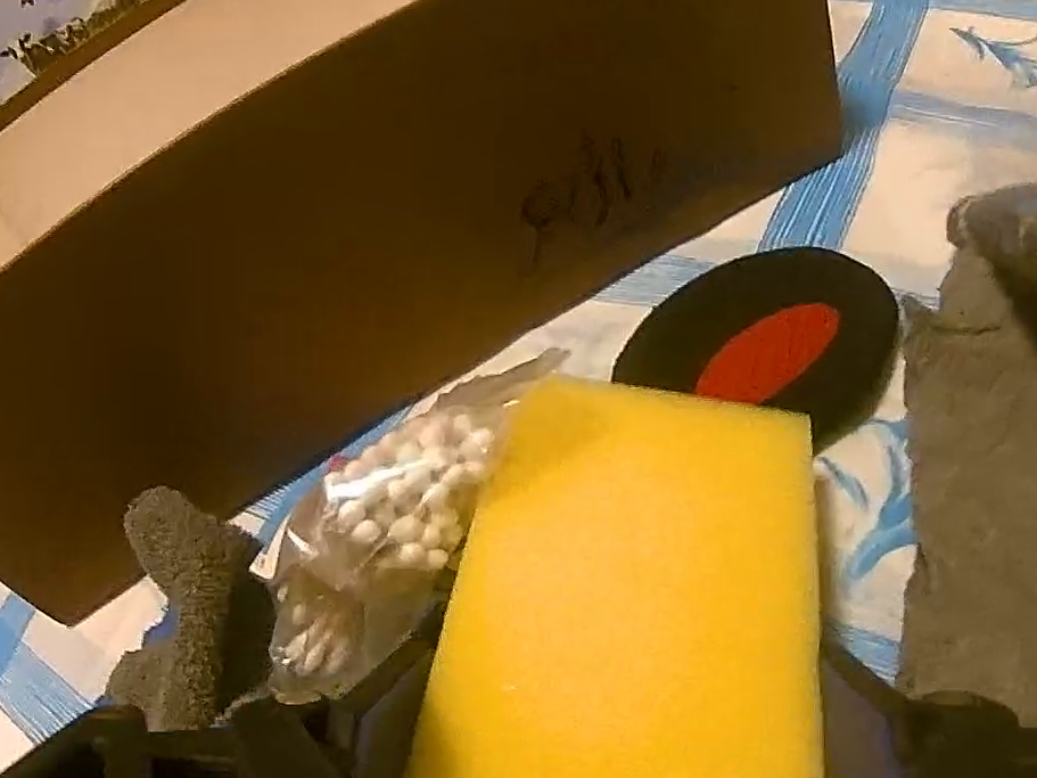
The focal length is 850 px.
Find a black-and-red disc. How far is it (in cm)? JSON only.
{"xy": [763, 343], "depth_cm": 24.0}
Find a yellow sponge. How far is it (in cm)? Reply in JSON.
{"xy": [636, 639], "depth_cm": 14.3}
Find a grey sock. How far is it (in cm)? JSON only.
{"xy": [189, 592], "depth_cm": 20.2}
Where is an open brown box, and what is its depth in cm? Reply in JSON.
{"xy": [377, 229], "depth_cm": 22.7}
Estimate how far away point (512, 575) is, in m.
0.15
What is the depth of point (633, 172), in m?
0.26
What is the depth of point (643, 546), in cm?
15.6
